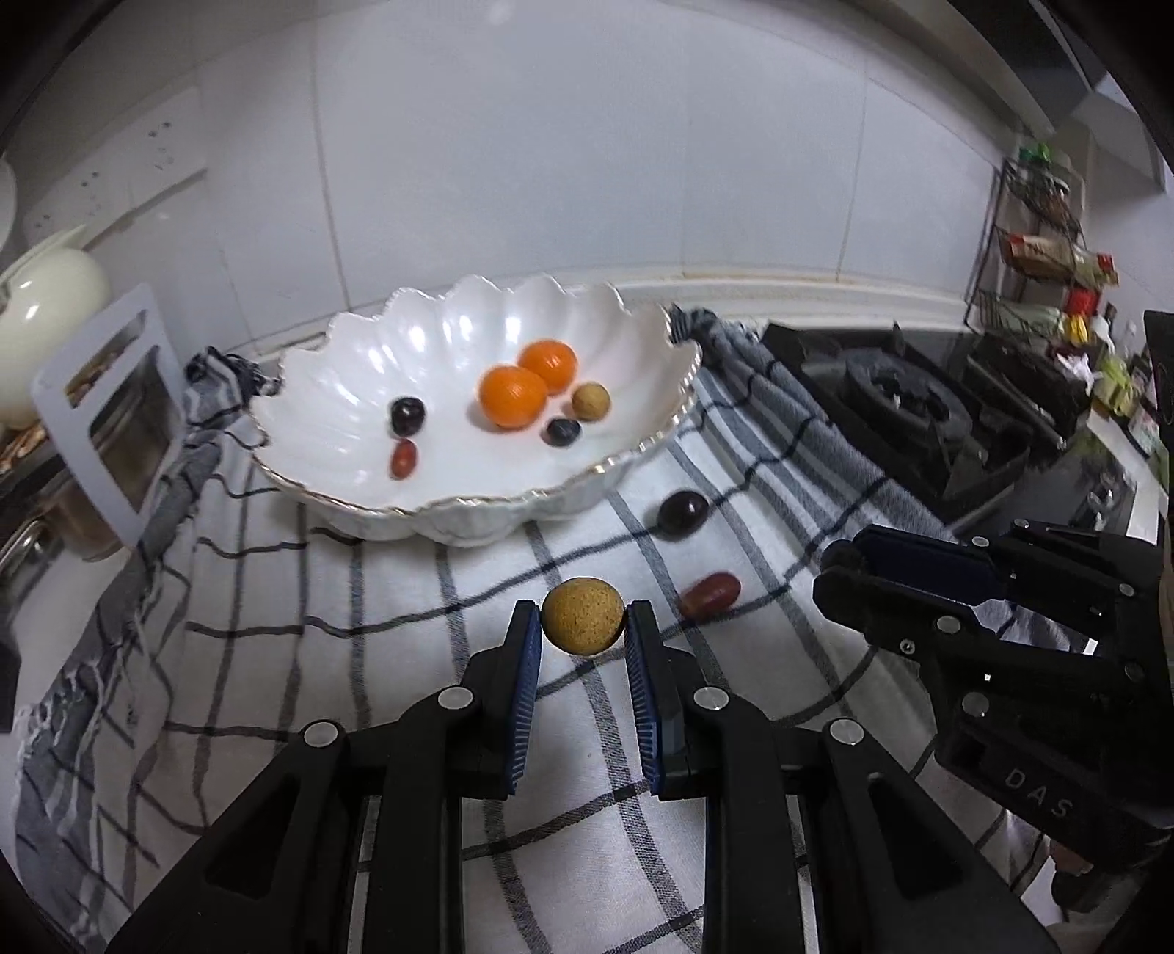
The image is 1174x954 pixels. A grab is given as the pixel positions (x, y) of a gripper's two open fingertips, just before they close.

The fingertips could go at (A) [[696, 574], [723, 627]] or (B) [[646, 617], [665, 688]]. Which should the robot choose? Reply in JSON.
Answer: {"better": "A", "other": "misses"}

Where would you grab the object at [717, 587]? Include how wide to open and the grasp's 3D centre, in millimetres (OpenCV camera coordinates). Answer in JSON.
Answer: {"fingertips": [[693, 569], [729, 631]], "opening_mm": 39, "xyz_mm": [64, 50, 214]}

